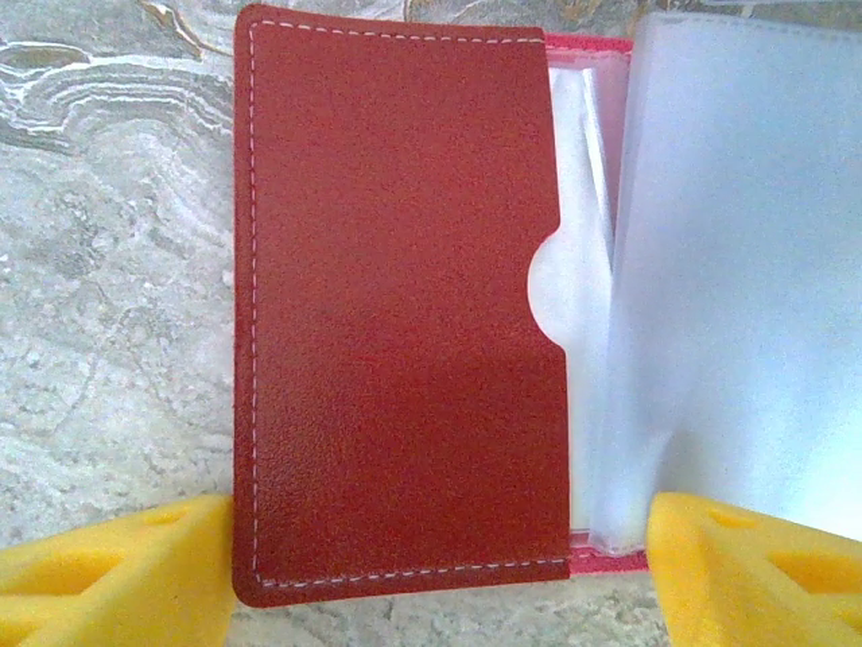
what in-plane offset gets the end effector aligned with the red pocket at pixel 406,189 in the wrist cam view
[a] left by 1 cm, down by 5 cm
[b] left by 1 cm, up by 5 cm
Answer: b
tool tip to the card holder at pixel 392,432, distance please
Roughly is fine.
Answer: 2 cm
how far do I still have to push forward to be even with the red pocket at pixel 406,189
Roughly is fine.
Answer: 3 cm
